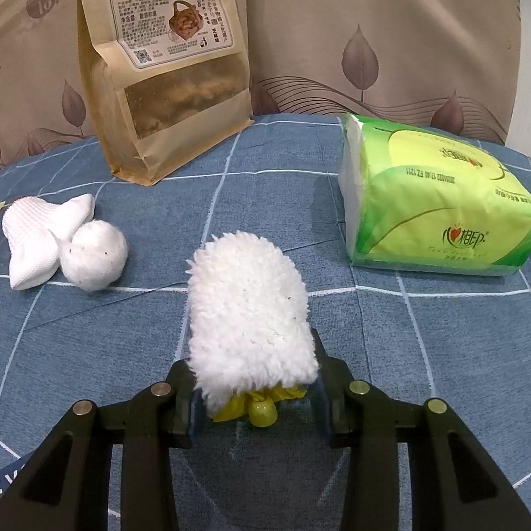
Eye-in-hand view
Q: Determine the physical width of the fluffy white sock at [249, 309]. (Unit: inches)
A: 1.7 inches
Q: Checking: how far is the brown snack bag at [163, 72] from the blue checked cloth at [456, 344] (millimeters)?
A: 292 millimeters
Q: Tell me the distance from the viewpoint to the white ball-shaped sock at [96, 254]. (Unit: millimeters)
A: 136 millimeters
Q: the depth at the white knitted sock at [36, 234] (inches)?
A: 6.0 inches
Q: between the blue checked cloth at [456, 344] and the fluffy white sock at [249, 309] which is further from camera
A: the blue checked cloth
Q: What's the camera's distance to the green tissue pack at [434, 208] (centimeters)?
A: 11.2 centimeters
